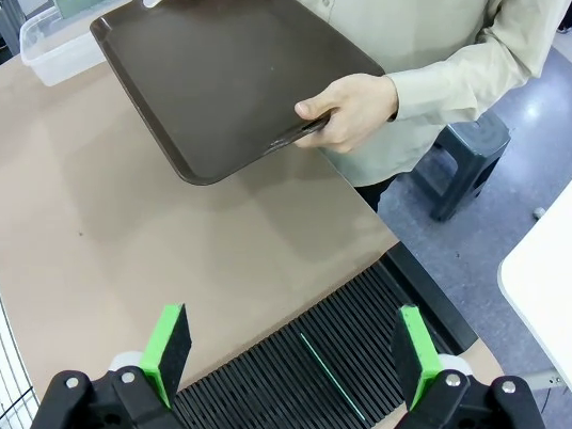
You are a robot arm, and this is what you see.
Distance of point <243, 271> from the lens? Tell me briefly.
54.3 centimeters or so.
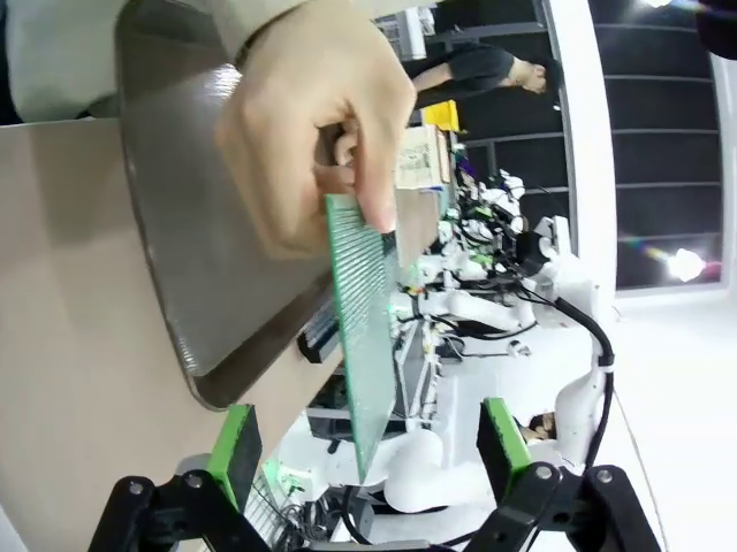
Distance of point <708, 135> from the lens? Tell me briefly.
420.3 centimeters or so.
